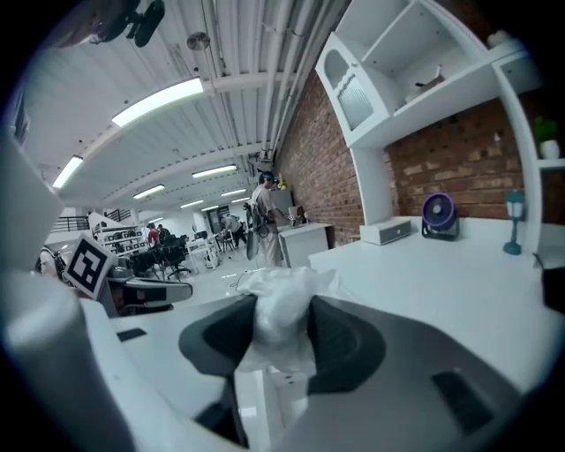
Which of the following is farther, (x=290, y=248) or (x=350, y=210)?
(x=290, y=248)

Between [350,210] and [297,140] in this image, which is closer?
[350,210]

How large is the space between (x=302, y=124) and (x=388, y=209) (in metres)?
1.72

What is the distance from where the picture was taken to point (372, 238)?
0.56m

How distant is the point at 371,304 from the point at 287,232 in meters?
1.44

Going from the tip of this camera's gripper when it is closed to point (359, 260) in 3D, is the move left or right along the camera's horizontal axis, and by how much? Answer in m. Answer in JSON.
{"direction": "right", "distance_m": 0.296}

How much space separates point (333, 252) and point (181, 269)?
12.662 feet

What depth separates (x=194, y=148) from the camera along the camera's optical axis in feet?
8.03

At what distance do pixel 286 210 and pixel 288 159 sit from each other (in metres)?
1.08

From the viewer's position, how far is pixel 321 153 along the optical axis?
1409mm

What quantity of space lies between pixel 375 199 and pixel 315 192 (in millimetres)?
1222

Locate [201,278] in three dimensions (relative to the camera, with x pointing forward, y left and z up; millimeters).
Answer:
(2592, 1804, -1133)

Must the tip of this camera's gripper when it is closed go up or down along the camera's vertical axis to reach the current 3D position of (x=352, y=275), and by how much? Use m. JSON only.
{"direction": "down", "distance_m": 0.099}

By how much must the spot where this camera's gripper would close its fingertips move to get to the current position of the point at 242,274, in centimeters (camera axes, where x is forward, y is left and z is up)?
(230.2, 77.1, -85.4)

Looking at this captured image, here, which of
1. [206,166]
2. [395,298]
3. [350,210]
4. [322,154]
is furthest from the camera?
[206,166]

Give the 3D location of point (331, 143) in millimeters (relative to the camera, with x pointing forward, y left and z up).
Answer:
(1184, -489, 853)

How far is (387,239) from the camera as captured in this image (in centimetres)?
51.4

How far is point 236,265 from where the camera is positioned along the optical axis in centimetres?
308.3

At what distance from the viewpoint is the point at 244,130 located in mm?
2400

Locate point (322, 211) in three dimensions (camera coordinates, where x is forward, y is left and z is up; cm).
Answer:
(173.9, -52.7, 21.4)

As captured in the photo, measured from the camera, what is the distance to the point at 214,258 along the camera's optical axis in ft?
10.85

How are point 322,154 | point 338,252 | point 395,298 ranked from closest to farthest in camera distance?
point 395,298 < point 338,252 < point 322,154

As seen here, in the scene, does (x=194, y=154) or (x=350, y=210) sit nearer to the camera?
(x=350, y=210)

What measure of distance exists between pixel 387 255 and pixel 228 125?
302.4 cm

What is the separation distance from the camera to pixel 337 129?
1030 mm

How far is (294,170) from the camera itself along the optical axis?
2430 millimetres

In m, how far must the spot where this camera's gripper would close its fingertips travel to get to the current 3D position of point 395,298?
0.30
